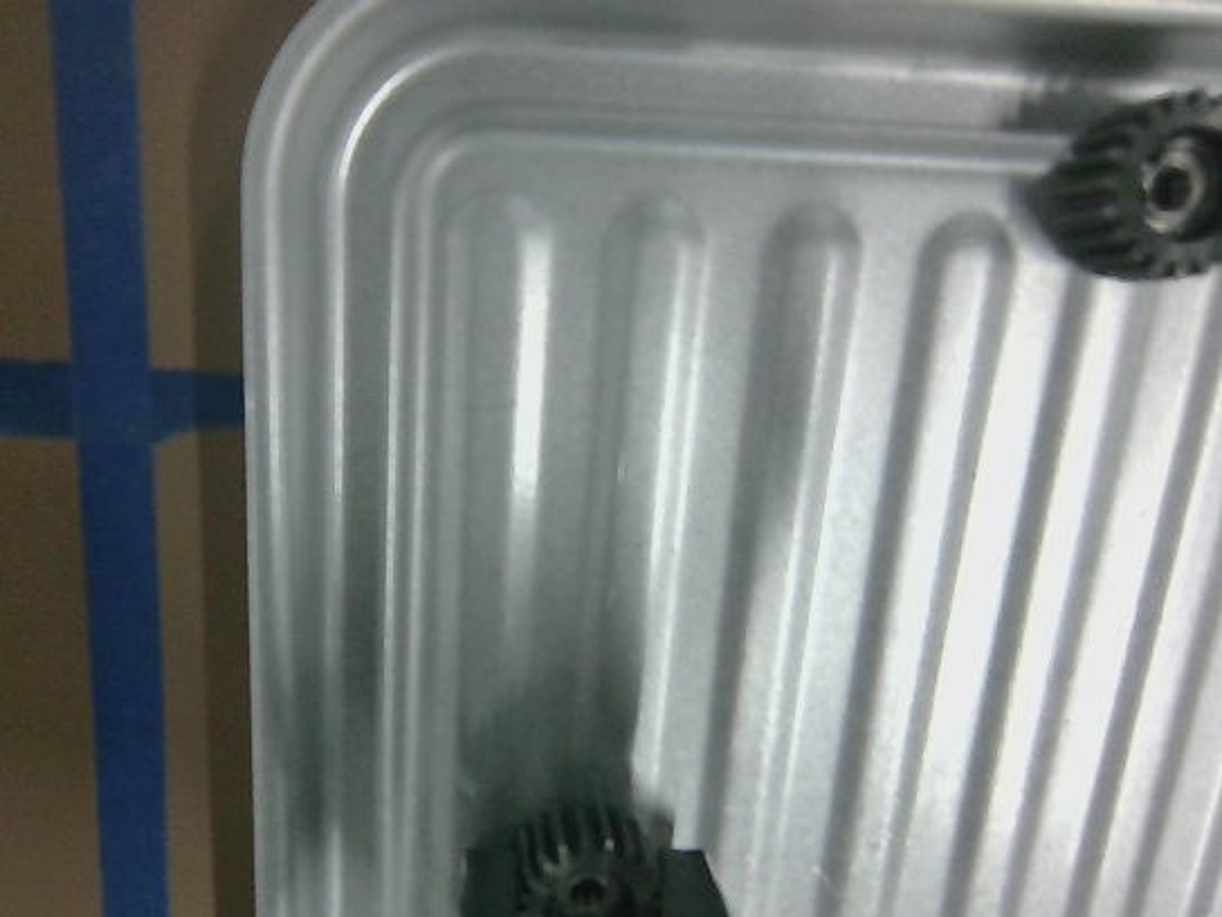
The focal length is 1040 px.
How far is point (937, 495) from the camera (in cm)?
14.4
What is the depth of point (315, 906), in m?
0.155
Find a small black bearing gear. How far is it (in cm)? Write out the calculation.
Pixel: (1128, 203)
Edge pixels: (1128, 106), (1128, 277)
Size in pixels = 277 - 106 = 171 px
Physical size ≈ 2.0 cm
Depth = focal length × physical size / size in pixels = 1040 × 2.0 / 171 = 12.2 cm
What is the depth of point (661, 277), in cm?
13.4
